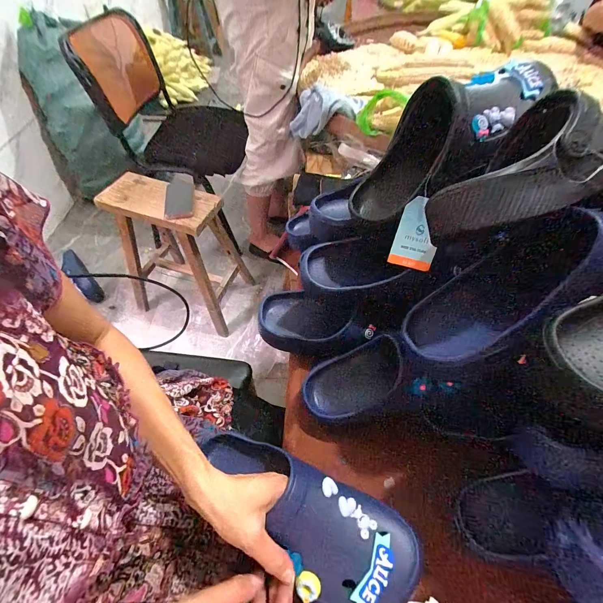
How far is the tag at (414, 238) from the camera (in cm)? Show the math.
Edge pixels: (428, 198), (405, 267)
Real size: about 8.5 cm
Size in pixels = sqrt((428 - 405)^2 + (267 - 198)^2) = 73 px
Focal length: about 310 px
Distance = focal length * real size / size in pixels = 310 * 8.5 / 73 = 36.1 cm
